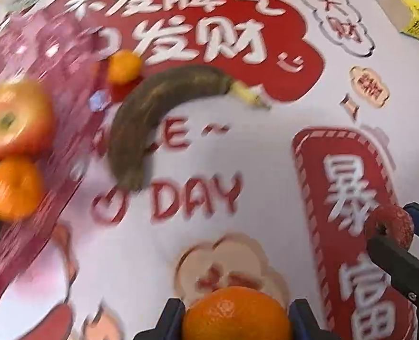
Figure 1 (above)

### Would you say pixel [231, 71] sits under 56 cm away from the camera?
yes

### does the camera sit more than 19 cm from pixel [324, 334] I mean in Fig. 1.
no

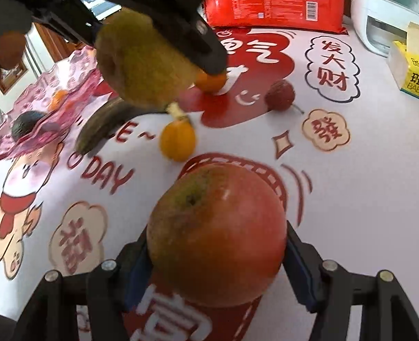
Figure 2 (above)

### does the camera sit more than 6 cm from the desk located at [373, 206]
yes

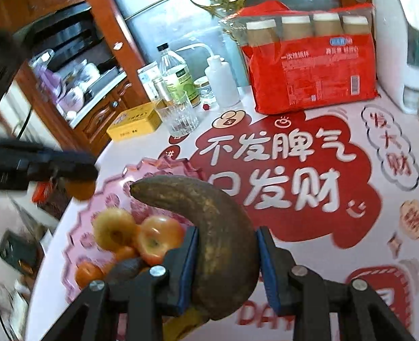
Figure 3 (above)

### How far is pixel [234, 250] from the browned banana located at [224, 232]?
1.1 cm

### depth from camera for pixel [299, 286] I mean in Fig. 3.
6.6 cm

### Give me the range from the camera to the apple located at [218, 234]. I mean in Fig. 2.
7.5 cm

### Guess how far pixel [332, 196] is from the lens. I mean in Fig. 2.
14.5 cm

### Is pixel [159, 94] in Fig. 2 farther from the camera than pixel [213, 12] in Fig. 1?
no

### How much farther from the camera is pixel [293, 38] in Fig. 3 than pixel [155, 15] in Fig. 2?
22.7 cm

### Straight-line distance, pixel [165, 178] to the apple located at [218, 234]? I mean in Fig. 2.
11.8 cm

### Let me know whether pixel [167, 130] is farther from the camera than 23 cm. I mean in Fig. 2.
no

